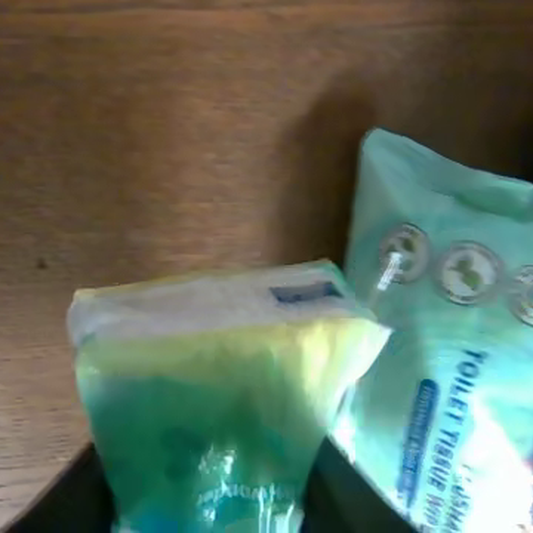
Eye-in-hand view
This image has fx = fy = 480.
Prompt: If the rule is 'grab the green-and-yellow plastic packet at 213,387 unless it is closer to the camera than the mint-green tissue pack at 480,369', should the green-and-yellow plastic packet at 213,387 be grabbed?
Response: No

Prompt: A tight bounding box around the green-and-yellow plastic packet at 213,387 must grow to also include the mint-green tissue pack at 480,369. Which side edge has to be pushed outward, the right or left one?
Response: Right

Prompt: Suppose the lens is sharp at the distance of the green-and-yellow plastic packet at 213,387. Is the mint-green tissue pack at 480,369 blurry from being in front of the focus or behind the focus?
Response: Behind the focus

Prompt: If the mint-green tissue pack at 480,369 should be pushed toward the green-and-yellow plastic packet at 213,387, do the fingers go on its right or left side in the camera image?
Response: Right

